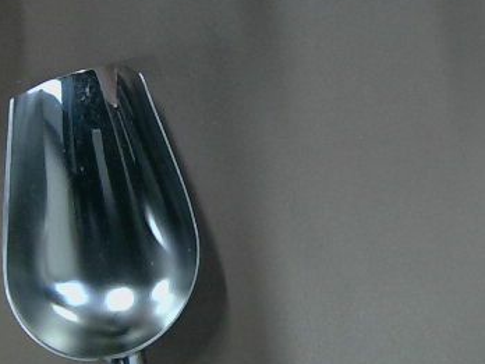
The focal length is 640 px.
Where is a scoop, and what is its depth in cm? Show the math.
Pixel: (102, 246)
Edge pixels: (7, 293), (188, 296)
Size in pixels = sqrt((188 - 7)**2 + (296 - 293)**2) = 181 px
Real size ~ 8.6 cm
Distance from the camera = focal length * real size / size in pixels = 640 * 8.6 / 181 = 30.4 cm
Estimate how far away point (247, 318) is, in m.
0.349
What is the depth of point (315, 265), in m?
0.345
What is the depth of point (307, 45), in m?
0.338
